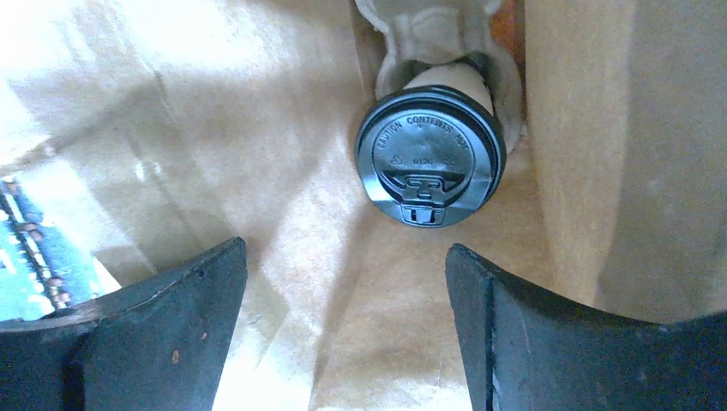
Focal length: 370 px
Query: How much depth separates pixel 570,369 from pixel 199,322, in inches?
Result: Roughly 1.8 inches
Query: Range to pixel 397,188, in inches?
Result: Roughly 8.7 inches
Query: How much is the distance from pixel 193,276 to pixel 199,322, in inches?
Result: Roughly 0.5 inches
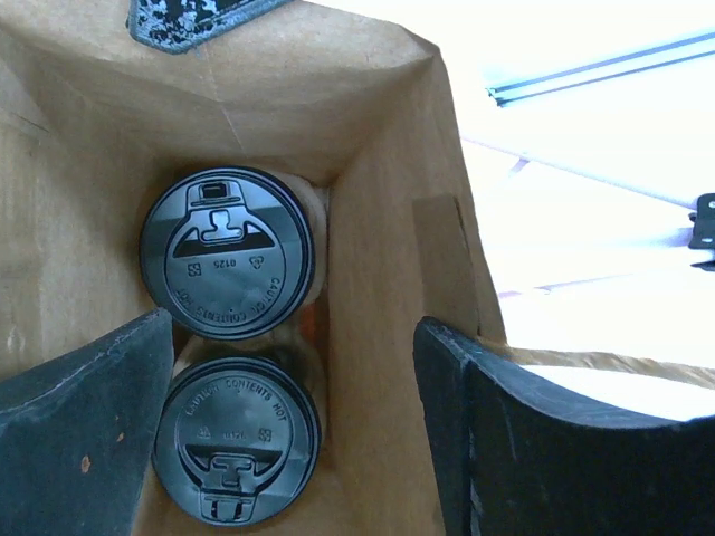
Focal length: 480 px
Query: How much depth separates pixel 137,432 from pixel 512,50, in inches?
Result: Roughly 23.6 inches
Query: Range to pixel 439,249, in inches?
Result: Roughly 5.6 inches
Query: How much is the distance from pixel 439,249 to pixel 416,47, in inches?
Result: Roughly 2.2 inches
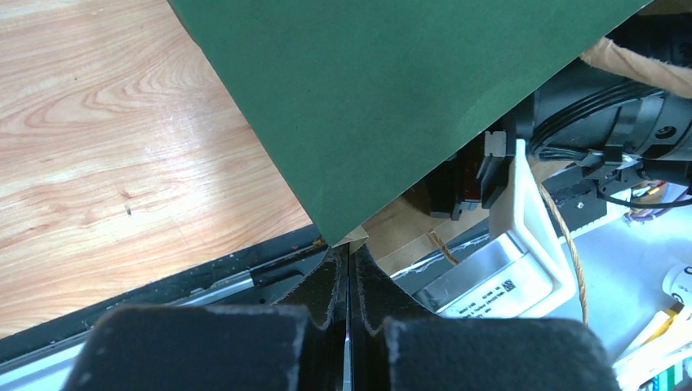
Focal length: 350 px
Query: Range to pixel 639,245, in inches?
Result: Roughly 22.1 inches
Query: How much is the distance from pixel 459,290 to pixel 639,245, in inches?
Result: Roughly 24.3 inches
